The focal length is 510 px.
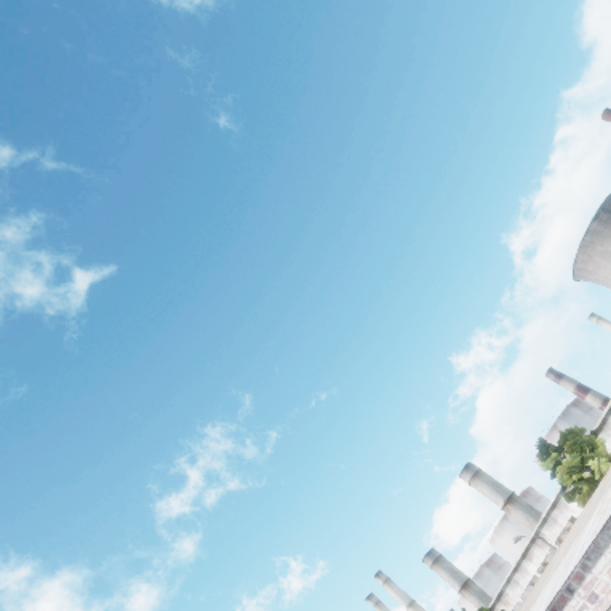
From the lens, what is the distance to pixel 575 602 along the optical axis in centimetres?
751

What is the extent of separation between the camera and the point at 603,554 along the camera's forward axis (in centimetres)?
708

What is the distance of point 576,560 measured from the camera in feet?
24.6

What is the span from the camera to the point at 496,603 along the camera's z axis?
47.0 m

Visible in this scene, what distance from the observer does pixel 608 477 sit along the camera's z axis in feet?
36.0

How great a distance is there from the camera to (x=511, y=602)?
45685 millimetres
